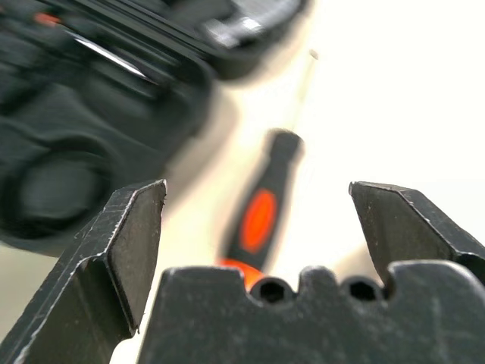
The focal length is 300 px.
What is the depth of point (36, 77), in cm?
18.1
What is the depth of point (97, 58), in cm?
19.1
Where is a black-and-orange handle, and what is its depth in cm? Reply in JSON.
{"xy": [261, 216], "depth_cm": 15.0}
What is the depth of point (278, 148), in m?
0.17
